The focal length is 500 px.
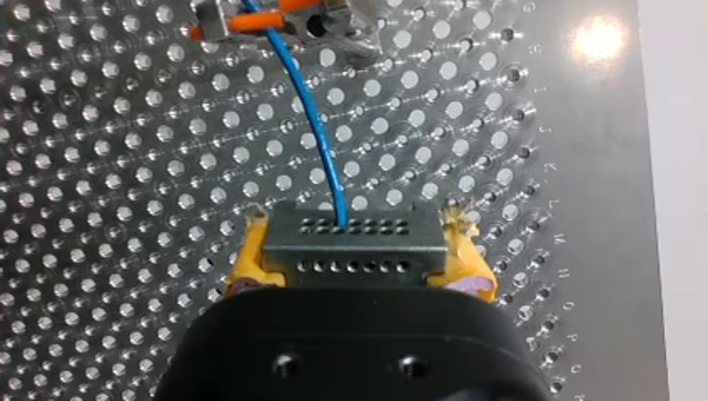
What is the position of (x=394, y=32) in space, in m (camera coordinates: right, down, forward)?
(0.022, -0.090, 0.258)

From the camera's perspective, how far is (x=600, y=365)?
11.48 inches

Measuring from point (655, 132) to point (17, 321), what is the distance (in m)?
0.403

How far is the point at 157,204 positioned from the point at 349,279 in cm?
20.3

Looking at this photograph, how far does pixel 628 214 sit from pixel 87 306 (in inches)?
12.91

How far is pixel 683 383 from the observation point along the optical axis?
294 millimetres

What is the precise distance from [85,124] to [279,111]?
0.379ft

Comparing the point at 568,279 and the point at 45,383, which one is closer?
the point at 568,279

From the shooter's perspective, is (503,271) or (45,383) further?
(45,383)

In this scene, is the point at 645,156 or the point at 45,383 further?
the point at 45,383

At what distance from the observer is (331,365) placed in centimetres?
7.9

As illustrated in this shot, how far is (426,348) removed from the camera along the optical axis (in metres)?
0.082

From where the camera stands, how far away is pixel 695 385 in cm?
29.4

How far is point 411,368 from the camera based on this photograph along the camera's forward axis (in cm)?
8.0

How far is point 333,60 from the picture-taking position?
26.5 centimetres

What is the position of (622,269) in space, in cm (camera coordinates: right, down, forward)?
(14.8, 3.5, 27.6)

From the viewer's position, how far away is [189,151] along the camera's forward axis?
11.33 inches

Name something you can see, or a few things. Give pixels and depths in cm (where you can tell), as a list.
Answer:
- blue cable [313, 117]
- worktop [126, 167]: 29.5 cm
- grey connector [351, 254]: 13.1 cm
- orange fitting [266, 20]: 10.5 cm
